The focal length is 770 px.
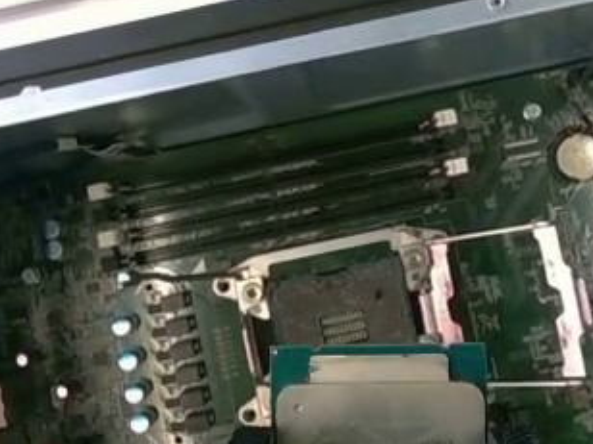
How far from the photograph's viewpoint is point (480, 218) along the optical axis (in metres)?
0.325

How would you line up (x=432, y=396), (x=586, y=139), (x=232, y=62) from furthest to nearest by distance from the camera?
1. (x=586, y=139)
2. (x=232, y=62)
3. (x=432, y=396)

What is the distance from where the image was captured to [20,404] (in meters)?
0.329

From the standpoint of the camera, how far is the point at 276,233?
1.085ft

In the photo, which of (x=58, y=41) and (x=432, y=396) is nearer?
(x=432, y=396)

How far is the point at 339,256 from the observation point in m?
0.328

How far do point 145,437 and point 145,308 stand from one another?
0.179 feet

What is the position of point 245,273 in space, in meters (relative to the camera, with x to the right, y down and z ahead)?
(-0.021, 0.022, 0.329)

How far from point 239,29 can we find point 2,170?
0.170 metres

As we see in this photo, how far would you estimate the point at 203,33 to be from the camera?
0.603 ft

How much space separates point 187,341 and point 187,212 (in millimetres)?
54

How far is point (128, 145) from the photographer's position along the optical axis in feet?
1.070

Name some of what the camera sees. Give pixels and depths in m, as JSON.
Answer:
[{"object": "cpu cover", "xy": [501, 304], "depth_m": 0.325}]

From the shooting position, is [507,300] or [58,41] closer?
[58,41]

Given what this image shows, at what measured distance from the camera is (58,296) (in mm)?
338

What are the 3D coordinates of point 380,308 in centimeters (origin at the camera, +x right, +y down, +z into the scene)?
(3.6, 3.6, 32.5)

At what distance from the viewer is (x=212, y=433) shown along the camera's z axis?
0.333 meters

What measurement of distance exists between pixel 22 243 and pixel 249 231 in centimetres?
10.0
